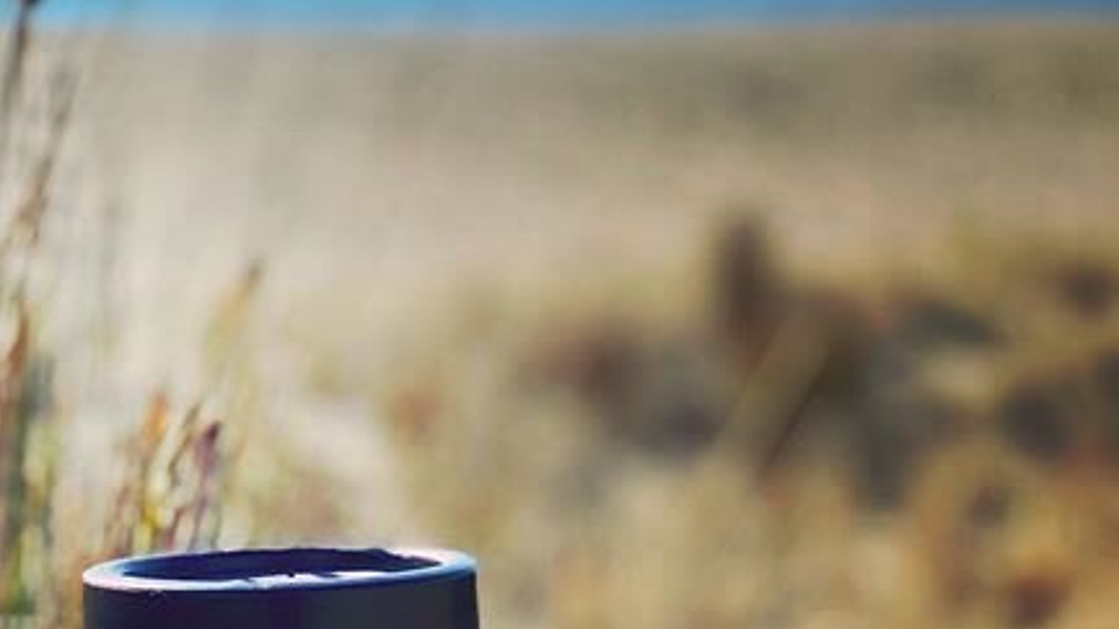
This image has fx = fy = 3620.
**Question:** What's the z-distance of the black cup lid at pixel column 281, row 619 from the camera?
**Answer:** The black cup lid at pixel column 281, row 619 sits about 80.9 centimeters away.

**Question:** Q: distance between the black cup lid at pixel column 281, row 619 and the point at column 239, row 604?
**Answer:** 1.0 centimeters

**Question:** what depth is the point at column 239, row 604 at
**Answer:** Roughly 80.8 centimeters from the viewpoint.

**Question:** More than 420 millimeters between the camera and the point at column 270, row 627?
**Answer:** yes

